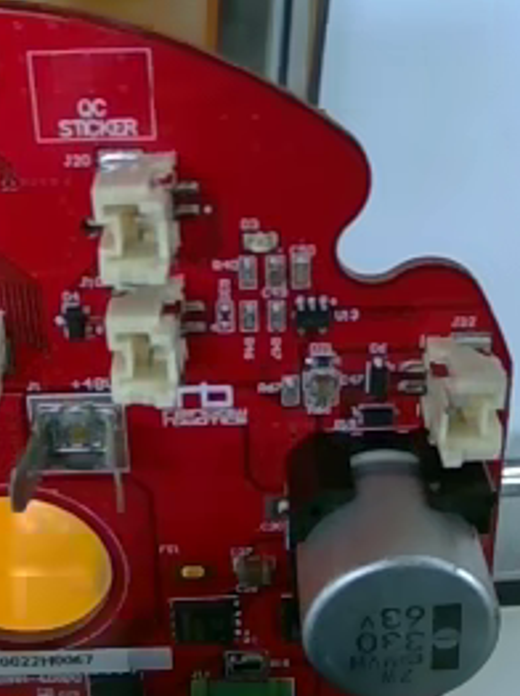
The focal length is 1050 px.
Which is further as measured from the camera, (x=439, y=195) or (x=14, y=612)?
(x=439, y=195)

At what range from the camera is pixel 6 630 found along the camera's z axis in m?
0.107

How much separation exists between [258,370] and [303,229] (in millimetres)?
14

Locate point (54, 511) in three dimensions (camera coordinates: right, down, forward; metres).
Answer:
(-0.020, 0.015, 0.101)

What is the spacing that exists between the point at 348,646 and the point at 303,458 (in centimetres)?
1.7

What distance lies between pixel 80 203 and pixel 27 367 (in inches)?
0.65

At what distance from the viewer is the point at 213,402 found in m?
0.096

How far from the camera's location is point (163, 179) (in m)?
0.084

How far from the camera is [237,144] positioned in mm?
85

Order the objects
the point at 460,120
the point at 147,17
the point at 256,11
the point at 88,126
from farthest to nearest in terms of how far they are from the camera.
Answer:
the point at 460,120, the point at 147,17, the point at 256,11, the point at 88,126

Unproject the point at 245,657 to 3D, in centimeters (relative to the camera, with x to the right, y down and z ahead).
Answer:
(-0.2, 3.1, 11.0)

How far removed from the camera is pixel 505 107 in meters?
0.224

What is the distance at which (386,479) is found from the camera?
3.72 inches

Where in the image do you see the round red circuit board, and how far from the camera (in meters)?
(43, 413), 0.096 meters

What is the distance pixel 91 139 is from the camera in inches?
3.32

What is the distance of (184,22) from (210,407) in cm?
13.0

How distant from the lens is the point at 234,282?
0.091 meters

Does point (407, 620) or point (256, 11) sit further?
point (256, 11)
